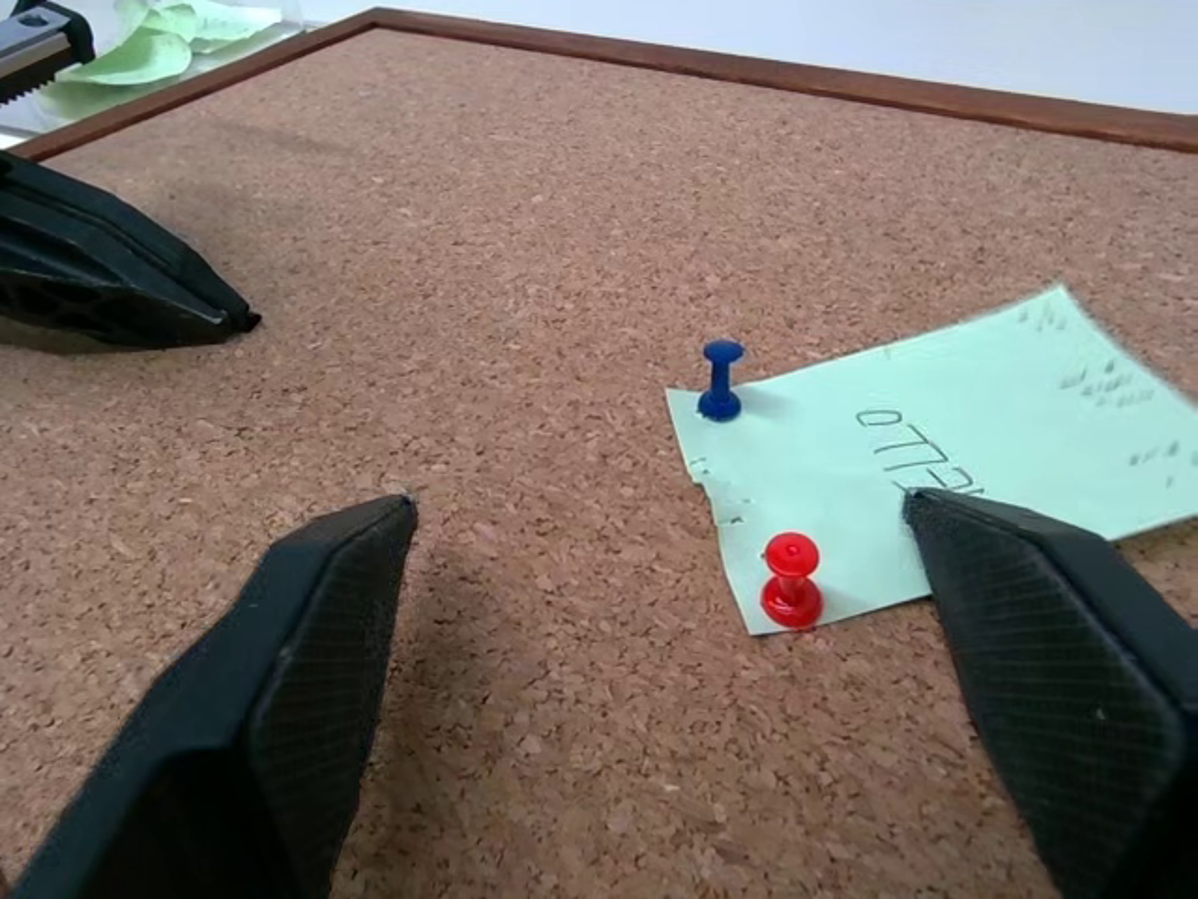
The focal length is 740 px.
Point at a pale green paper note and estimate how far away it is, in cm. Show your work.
Location: (955, 459)
Edges: (714, 516), (1180, 391)
Size in the image = sqrt((1180 - 714)^2 + (516 - 391)^2) = 482 px
Real size: about 7.8 cm
Distance from the camera = focal length * real size / size in the image = 740 * 7.8 / 482 = 12.0 cm
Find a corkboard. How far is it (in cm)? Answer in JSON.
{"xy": [468, 225], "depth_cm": 18.7}
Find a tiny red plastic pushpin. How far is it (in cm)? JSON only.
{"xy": [788, 579], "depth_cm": 9.3}
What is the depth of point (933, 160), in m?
0.19
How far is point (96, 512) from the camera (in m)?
0.13
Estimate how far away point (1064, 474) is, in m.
0.11
